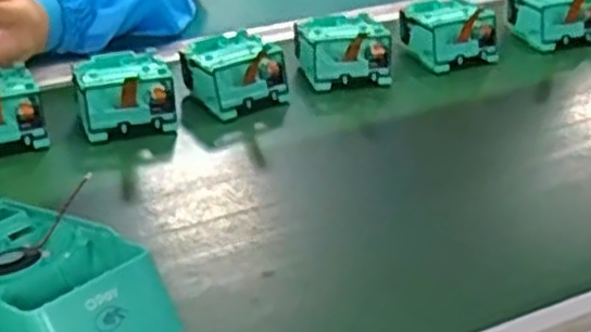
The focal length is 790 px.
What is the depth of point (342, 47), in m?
0.687
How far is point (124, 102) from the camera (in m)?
0.622
